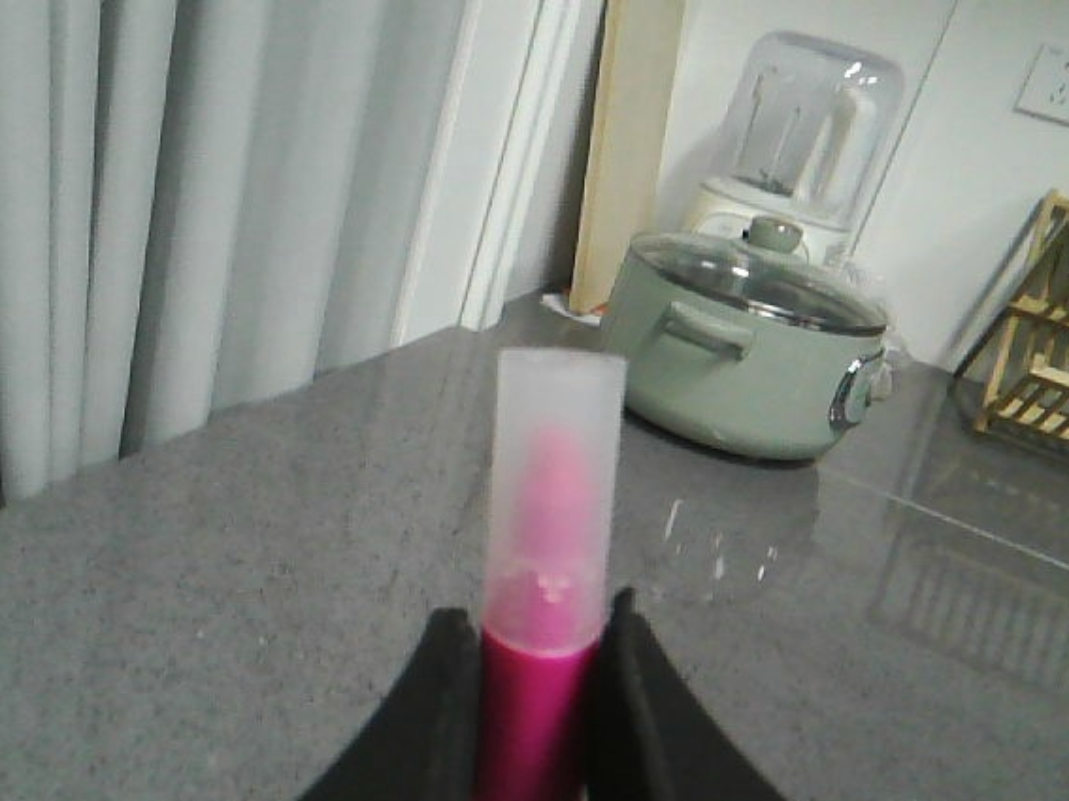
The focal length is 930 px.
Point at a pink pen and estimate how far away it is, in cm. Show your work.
Location: (559, 396)
Edge pixels: (483, 624), (598, 633)
Size in the image = √((598 − 483)² + (633 − 624)²) = 115 px
Physical size ≈ 1.3 cm
Depth = focal length × physical size ÷ size in the image = 930 × 1.3 ÷ 115 = 10.5 cm
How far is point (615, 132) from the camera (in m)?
1.053
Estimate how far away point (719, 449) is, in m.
0.817
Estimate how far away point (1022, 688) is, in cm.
59.5
